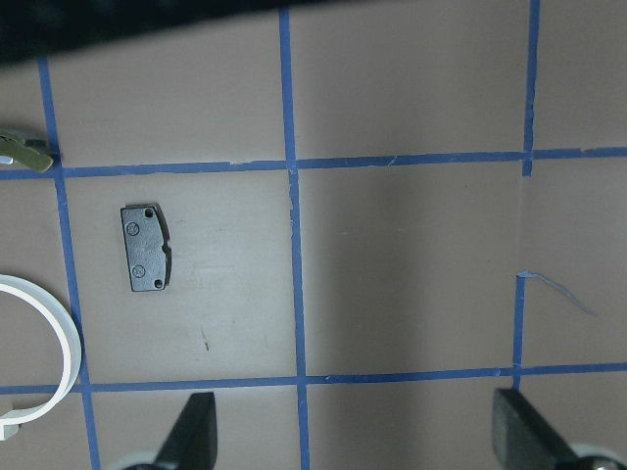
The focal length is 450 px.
What distance separates pixel [456, 159] from the camera in cm?
46.8 cm
How far does the camera sit from pixel [563, 87] in cm?
45.7 cm
How far into the scene is pixel [471, 349], counting from the camera in cm?
50.5 cm
What's the depth to pixel [245, 190] in cm?
47.2 cm
Length of the straight line joining pixel [70, 260] and pixel [563, 87] in cm?
54.2 cm
Are the camera and pixel [349, 290] separated by more than 20 cm? (yes/no)
Yes
Find the depth of pixel [70, 260]. I need it in cm.
48.3 cm
how far between pixel [458, 241] and pixel [245, 190]
I need it in cm.
23.1 cm
